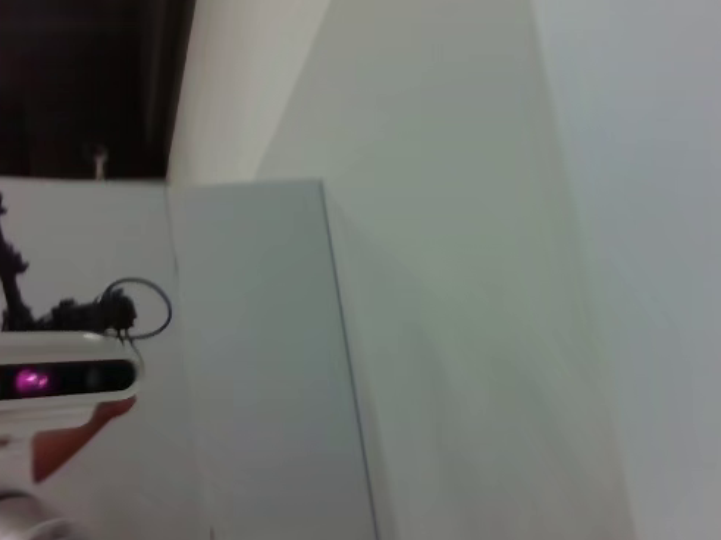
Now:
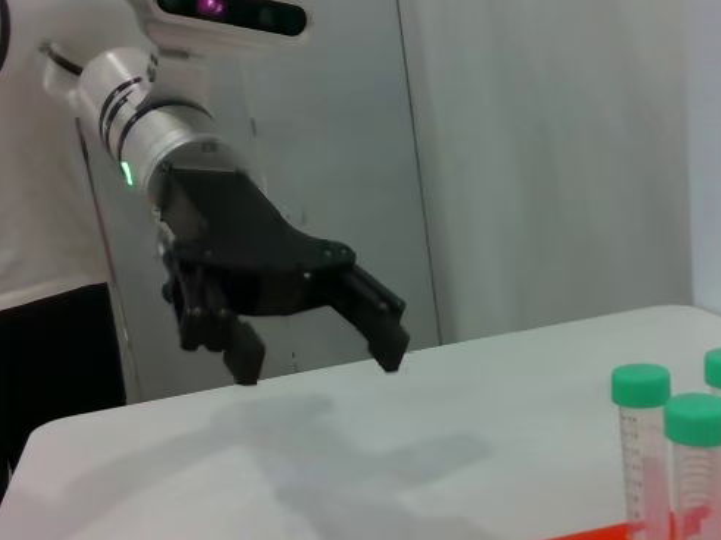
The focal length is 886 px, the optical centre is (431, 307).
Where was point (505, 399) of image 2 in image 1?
out of view
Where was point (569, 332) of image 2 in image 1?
out of view
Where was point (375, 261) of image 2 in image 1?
out of view
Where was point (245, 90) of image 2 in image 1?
[203, 517]
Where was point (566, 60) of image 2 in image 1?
[520, 493]
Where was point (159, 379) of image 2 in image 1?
out of view
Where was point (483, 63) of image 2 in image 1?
[441, 488]
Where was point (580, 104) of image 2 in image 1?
[539, 538]
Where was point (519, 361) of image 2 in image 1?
out of view
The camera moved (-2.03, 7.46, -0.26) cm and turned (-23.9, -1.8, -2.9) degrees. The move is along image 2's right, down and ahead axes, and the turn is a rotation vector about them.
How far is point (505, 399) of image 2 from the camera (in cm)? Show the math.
In image 1: out of view, so can't triangulate
Estimated depth ≈ 64.6 cm
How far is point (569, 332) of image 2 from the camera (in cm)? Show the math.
In image 1: out of view, so can't triangulate
Estimated depth ≈ 80.1 cm
